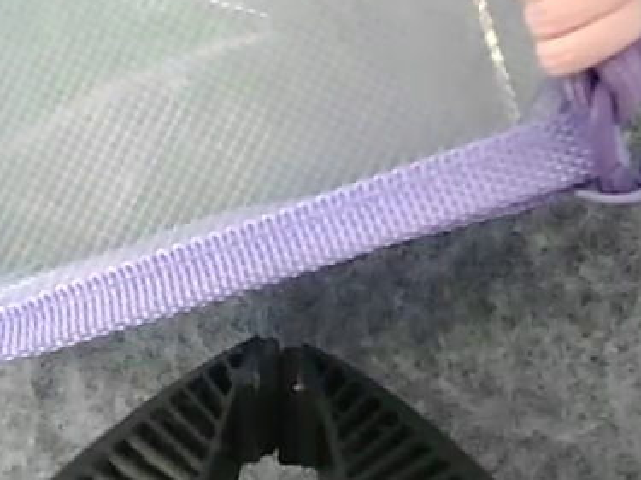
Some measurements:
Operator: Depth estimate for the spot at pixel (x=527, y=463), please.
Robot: about 5.2 inches
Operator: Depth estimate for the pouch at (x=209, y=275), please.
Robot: about 5.0 inches
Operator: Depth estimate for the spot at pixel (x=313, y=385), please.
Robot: about 4.6 inches
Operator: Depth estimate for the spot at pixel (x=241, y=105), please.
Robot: about 5.7 inches
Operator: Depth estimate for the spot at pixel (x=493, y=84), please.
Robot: about 5.6 inches
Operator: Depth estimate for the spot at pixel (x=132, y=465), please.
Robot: about 3.9 inches
